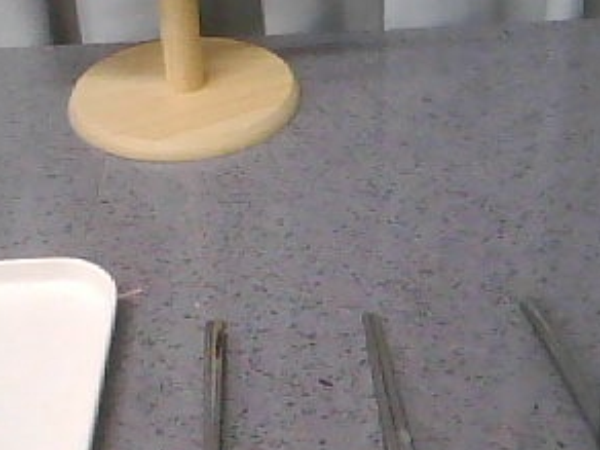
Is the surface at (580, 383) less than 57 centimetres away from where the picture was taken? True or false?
True.
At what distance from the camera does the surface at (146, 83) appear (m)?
Around 0.659 metres.
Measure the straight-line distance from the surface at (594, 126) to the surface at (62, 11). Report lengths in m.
Around 0.390 metres.
